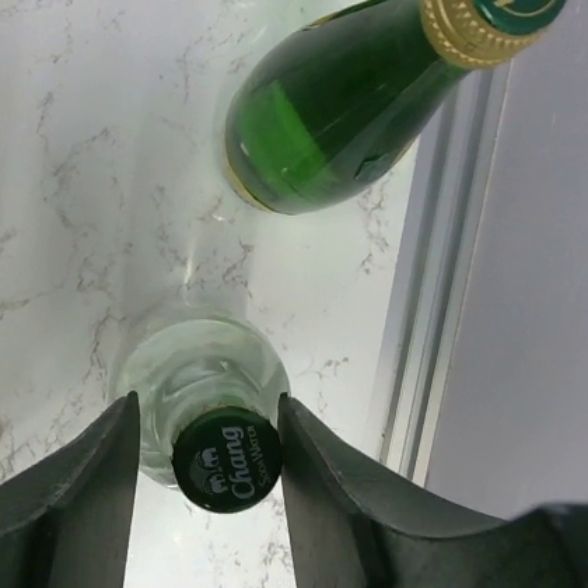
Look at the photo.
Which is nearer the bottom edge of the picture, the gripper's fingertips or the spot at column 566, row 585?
The spot at column 566, row 585.

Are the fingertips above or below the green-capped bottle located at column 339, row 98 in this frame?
Below.

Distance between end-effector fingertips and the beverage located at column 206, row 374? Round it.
0.02 metres.

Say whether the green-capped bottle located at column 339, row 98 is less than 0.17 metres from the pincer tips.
Yes.

